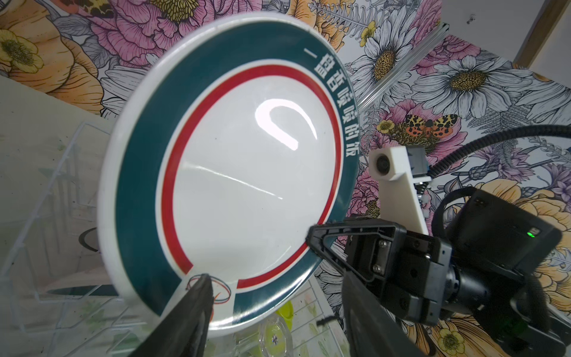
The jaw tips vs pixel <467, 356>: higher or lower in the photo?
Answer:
Higher.
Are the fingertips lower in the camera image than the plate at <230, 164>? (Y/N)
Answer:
Y.
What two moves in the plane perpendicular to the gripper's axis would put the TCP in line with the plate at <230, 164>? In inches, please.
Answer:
Left: 1.1 inches / up: 1.5 inches.
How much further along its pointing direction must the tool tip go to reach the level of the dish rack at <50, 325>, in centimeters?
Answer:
Roughly 6.5 centimeters.
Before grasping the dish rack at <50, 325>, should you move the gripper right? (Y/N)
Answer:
N.
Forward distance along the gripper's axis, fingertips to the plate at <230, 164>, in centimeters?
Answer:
Roughly 4.8 centimeters.
